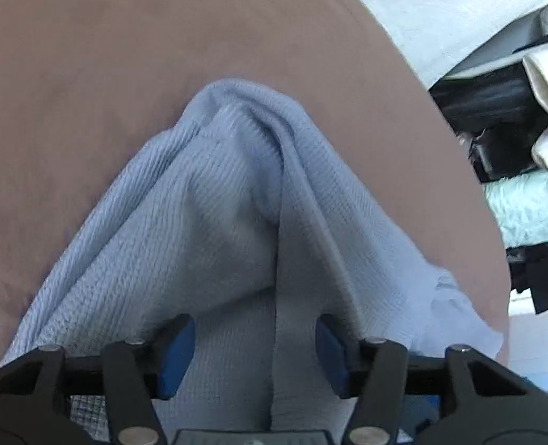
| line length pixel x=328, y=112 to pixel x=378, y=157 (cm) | 8 |
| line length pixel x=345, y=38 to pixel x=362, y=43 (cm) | 4 |
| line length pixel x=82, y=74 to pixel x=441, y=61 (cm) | 75 |
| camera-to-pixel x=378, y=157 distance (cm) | 35 |
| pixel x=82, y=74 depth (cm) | 15 |
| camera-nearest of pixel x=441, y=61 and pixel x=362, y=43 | pixel x=362, y=43 |
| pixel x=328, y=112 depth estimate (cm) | 29 |
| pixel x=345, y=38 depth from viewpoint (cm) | 36 |
